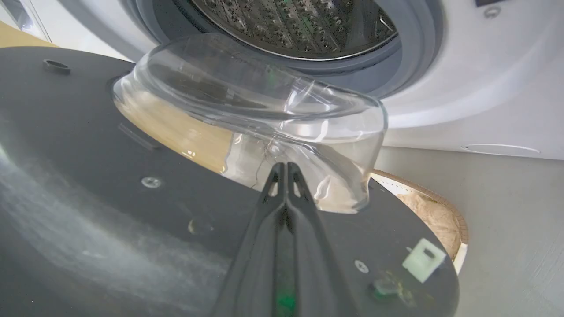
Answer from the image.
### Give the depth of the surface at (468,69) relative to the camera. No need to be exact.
19 cm

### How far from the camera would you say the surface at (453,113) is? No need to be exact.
26 cm

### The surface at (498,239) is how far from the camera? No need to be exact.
42 cm

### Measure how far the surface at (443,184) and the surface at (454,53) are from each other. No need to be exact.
43 cm

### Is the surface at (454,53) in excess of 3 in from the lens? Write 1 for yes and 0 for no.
1

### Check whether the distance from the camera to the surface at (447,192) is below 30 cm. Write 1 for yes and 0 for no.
0

